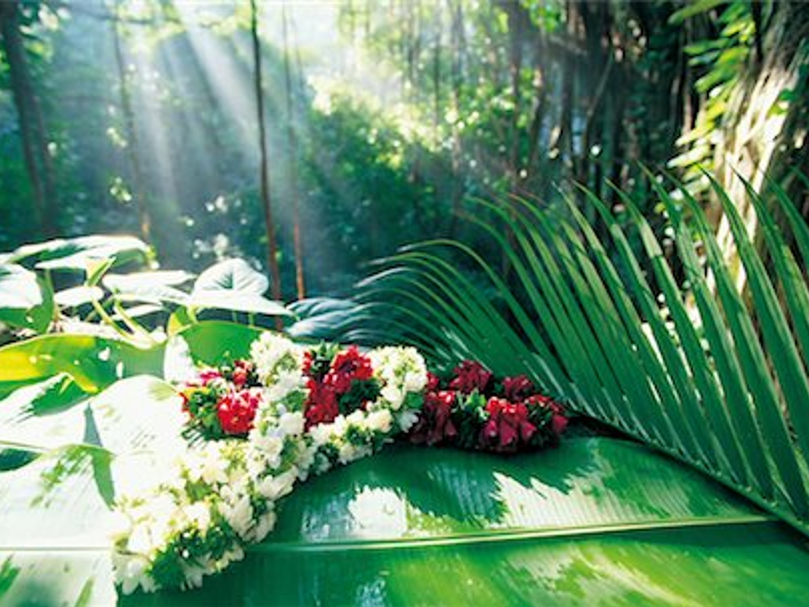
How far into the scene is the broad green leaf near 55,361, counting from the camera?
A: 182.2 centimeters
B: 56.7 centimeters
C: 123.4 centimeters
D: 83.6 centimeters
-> D: 83.6 centimeters
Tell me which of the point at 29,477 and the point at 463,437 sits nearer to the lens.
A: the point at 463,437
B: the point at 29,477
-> B: the point at 29,477
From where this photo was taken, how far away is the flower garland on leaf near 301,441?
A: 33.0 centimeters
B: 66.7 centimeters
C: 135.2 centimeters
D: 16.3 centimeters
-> B: 66.7 centimeters
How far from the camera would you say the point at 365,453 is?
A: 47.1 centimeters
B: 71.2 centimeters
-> B: 71.2 centimeters
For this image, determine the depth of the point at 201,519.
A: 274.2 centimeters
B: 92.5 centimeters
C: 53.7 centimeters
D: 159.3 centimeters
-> C: 53.7 centimeters
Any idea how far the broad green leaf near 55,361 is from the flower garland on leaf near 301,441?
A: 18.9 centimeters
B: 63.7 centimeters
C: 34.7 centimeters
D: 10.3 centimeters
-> C: 34.7 centimeters
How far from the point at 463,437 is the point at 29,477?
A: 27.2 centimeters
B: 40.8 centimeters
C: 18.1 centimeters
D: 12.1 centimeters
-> B: 40.8 centimeters
